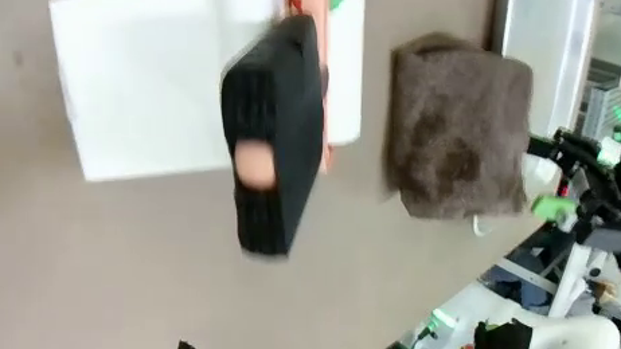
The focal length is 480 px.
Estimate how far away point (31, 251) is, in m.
0.233
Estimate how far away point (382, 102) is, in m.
0.406
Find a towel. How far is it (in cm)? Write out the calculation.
Location: (460, 126)
Edge pixels: (391, 124), (527, 130)
Apparent size = √((527 − 391)² + (130 − 124)²) = 136 px
Physical size ≈ 12.4 cm
Distance from the camera = focal length × physical size ÷ apparent size = 480 × 12.4 ÷ 136 = 43.8 cm
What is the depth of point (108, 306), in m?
0.287
